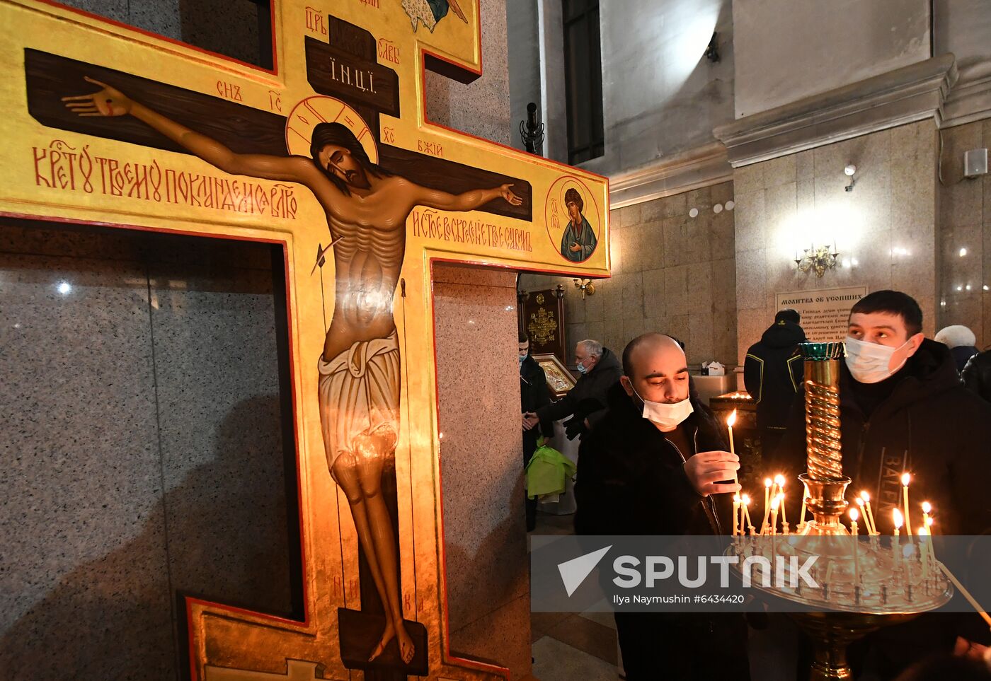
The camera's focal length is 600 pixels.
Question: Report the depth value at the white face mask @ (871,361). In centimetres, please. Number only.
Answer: 141.6

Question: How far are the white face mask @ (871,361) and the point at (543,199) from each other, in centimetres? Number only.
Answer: 86.4

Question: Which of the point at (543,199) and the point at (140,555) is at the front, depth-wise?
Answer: point at (140,555)

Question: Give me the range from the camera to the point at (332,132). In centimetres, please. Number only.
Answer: 100.1

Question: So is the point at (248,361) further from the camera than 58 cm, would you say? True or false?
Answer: True.

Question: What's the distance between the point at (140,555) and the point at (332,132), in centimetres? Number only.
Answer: 76.4

